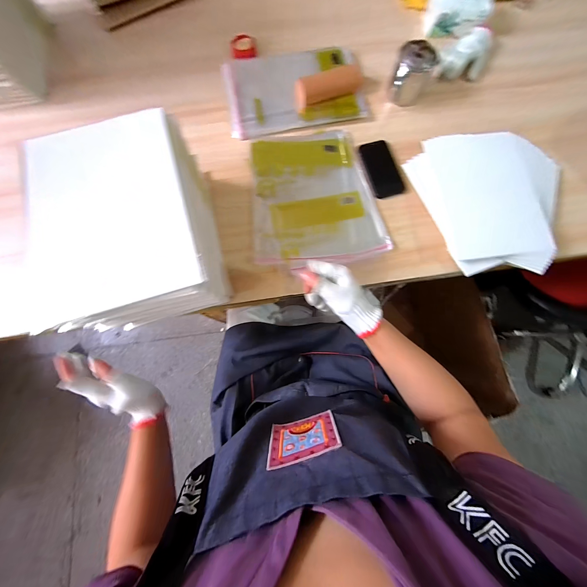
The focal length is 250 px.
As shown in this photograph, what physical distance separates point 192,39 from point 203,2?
93 mm

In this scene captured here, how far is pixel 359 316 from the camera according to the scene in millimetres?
359

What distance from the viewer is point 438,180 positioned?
593 millimetres

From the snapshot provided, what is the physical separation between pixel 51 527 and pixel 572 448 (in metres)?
2.431

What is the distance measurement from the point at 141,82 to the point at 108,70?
0.085 metres

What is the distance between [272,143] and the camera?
2.019ft

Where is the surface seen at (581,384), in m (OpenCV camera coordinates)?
(1.435, 0.453, 1.236)

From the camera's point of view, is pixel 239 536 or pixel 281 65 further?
pixel 281 65

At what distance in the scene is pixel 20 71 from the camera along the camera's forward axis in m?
0.588

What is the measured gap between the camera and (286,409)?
0.352 metres

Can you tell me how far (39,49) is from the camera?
628mm

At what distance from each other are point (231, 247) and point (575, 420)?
5.913 feet

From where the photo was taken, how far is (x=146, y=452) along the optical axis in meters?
0.379

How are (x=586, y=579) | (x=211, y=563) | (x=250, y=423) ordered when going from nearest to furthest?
(x=586, y=579)
(x=211, y=563)
(x=250, y=423)

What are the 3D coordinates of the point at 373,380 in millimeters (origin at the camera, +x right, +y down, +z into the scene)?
(166, 181, 516)

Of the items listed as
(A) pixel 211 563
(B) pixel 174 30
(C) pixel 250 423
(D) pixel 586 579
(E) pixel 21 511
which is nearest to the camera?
(D) pixel 586 579

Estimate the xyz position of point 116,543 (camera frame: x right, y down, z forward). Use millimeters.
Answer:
(-233, 329, 327)

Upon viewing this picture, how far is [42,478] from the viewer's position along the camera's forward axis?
1.109 meters

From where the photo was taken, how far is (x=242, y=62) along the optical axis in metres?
0.655

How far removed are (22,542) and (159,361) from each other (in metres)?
0.890

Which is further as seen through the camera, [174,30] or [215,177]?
[174,30]

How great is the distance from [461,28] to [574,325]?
4.308 ft
